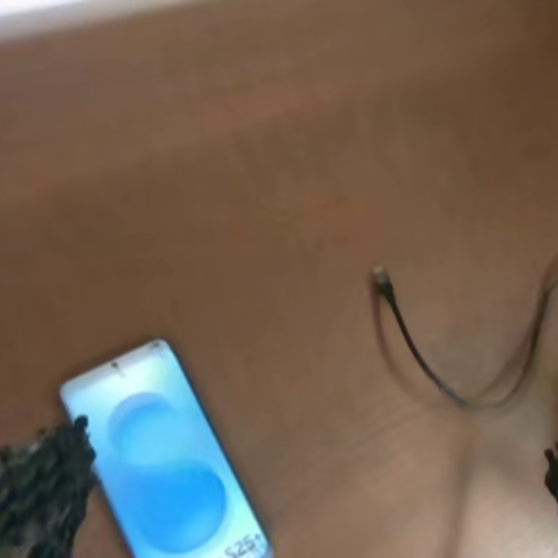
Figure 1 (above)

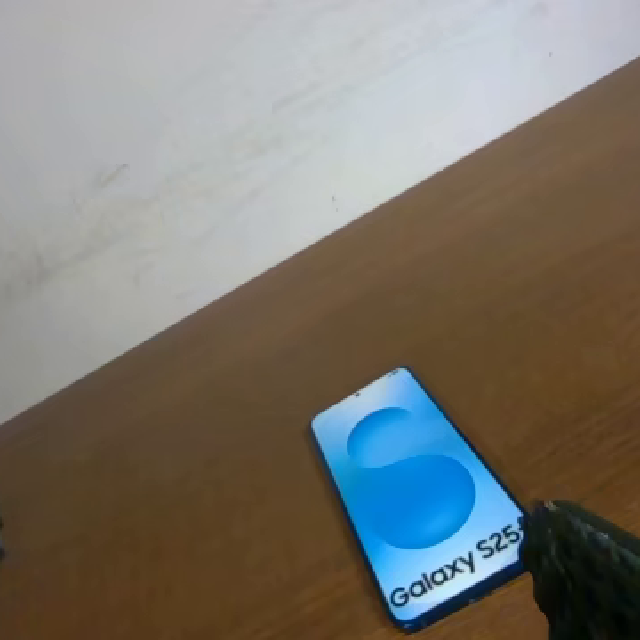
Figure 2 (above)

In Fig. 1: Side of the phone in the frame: left.
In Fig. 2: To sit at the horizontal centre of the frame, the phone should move left.
